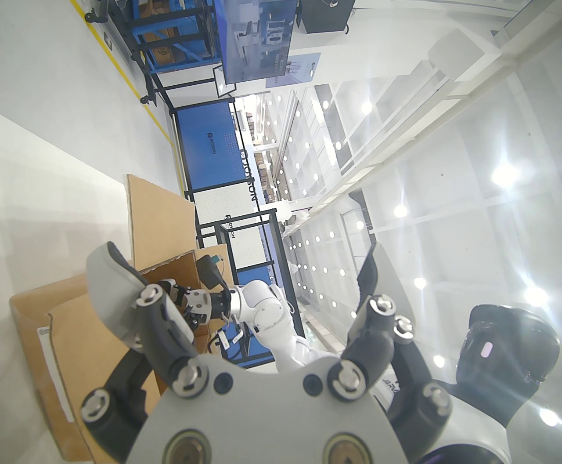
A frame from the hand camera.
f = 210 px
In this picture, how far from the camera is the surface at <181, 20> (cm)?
~193.4 cm
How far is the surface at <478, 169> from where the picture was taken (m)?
~3.557 m
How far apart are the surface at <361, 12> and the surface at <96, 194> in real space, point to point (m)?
~4.162 m
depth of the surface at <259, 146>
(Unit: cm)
~563.3 cm
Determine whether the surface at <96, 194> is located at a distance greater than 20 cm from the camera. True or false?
True
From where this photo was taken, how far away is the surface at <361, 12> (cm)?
~271.0 cm
